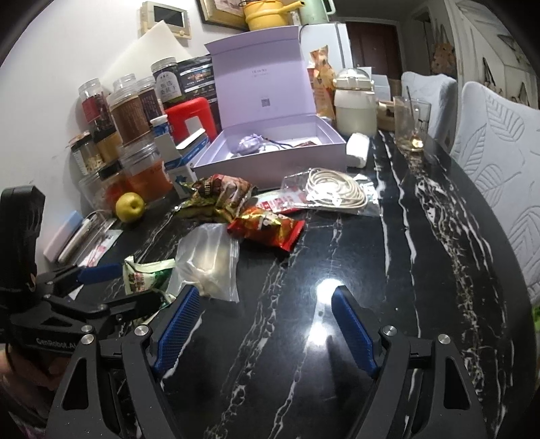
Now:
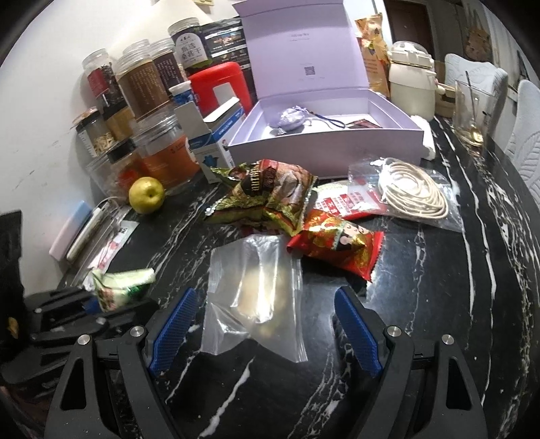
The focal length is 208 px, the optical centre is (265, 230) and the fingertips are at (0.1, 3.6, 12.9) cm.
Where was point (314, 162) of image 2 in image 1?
[259, 177]
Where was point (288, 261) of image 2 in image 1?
[228, 239]
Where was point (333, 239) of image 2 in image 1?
[258, 222]
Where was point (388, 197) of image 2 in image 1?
[311, 195]
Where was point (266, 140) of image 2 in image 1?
[221, 162]
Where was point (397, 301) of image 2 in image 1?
[314, 266]
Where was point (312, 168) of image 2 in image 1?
[257, 181]
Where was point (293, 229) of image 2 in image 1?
[232, 218]
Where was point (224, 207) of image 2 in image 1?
[187, 206]
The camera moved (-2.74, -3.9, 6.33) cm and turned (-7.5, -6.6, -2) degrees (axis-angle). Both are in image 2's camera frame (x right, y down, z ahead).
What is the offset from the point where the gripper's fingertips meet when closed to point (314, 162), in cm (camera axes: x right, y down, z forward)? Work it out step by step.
Same point in image 1: (259, 177)
Lens distortion: too large to triangulate
Estimated depth ~ 21.0 cm
Right of the camera ~ 5.2 cm
Down from the camera ~ -7.3 cm
Offset = (right, down, depth) - fingertips = (5.2, -7.3, 21.0) - (0.1, 3.6, 12.9) = (5.1, -10.9, 8.1) cm
Between the fingers? no
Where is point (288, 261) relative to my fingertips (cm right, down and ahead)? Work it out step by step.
Same point in image 1: (228, 239)
Lens distortion: small
With the camera's turn undone = (228, 239) rotated by (7.5, 6.6, 2) degrees = (252, 211)
Disparity in y = 211 - 261 = -50 px
Pixels from centre = 211 - 230 = -19 px
Depth = (focal length * move down - pixels from centre * move ahead) / disparity = (208 * (-3.9) - (-19) * 6.33) / (-50) = (-811.2 - (-120.27)) / (-50) = -690.93 / (-50) = 13.8 cm
Right of the camera = (x - centre x) * depth / focal length = (288 - 265) * 13.8 / 208 = 1.5 cm
Down from the camera = (y - centre y) * depth / focal length = (261 - 230) * 13.8 / 208 = 2.1 cm
Offset = (right, down, depth) - fingertips = (1.5, 2.1, 13.8) - (0.1, 3.6, 12.9) = (1.4, -1.5, 0.9) cm
Between the fingers? maybe
